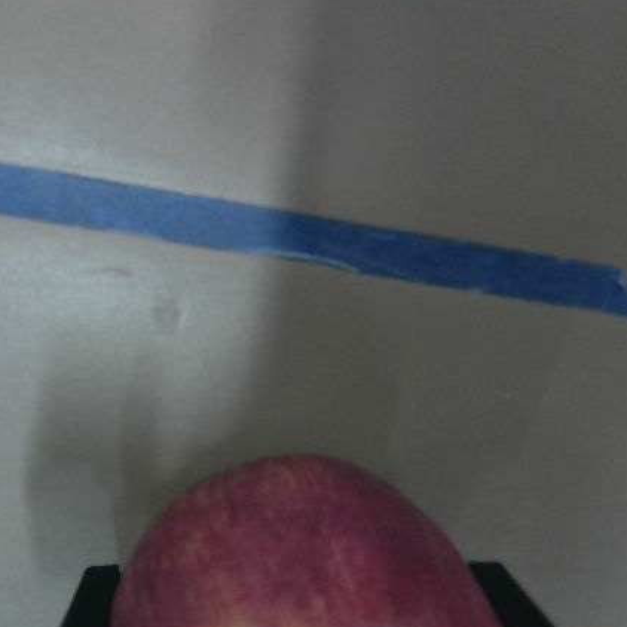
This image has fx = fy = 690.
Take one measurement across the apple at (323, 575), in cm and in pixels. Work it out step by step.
Actual size ≈ 6.6 cm
Opposite edges: (124, 575), (471, 575)
Size in the image = 471 − 124 = 347 px
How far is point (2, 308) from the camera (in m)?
0.139
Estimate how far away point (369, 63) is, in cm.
13.0
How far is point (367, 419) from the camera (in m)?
0.149
